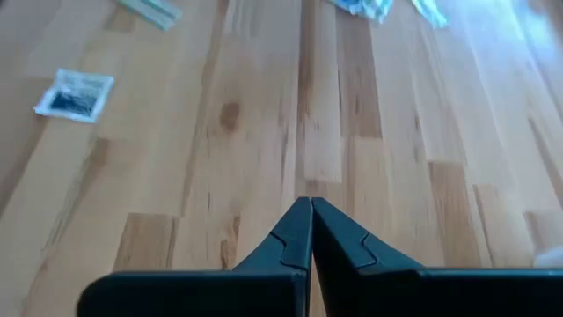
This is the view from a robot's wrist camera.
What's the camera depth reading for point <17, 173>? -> 22.8 centimetres
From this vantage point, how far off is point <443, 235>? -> 25.2 centimetres
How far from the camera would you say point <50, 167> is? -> 23.3 centimetres
